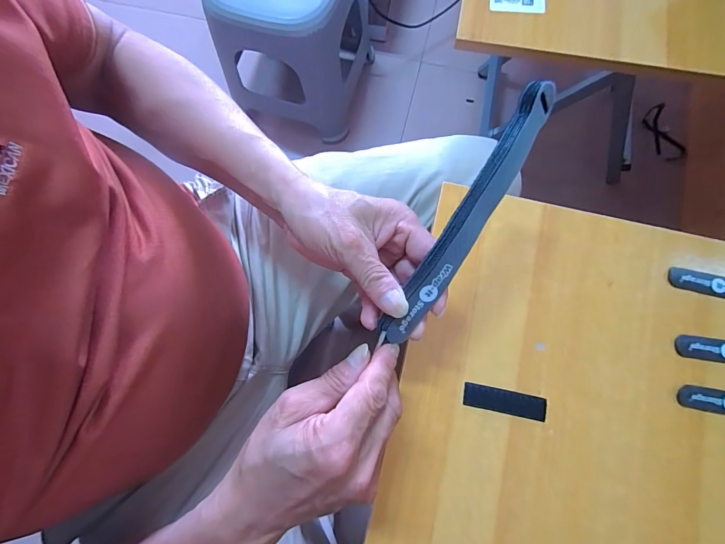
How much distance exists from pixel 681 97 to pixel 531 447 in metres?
0.982

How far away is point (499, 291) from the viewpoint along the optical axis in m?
0.323

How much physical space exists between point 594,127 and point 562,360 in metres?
0.614

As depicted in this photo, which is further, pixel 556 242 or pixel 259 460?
pixel 556 242

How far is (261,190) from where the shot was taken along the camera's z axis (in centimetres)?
28.1

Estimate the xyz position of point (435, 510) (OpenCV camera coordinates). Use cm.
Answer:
(5.9, 19.3, 28.8)

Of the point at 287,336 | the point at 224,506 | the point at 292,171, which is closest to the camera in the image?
the point at 224,506

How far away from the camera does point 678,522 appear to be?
276 millimetres

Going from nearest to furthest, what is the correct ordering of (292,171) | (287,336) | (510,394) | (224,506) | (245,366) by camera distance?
1. (224,506)
2. (292,171)
3. (510,394)
4. (245,366)
5. (287,336)

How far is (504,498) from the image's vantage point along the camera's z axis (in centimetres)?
28.6

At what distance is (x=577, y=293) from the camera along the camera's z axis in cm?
32.4

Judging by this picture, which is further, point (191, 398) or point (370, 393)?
point (191, 398)

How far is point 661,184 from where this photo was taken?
854 mm

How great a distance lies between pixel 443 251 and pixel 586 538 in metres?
0.255

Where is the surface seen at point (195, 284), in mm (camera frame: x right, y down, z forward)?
(-135, 10, 289)

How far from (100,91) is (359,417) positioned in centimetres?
33.0

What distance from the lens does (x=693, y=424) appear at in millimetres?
296

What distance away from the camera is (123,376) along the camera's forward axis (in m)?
0.239

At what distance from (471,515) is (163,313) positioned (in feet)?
0.935

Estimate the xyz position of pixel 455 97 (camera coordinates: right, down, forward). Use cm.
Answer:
(25.2, -47.4, 96.6)

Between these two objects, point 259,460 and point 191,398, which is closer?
point 259,460

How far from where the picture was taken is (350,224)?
0.248m
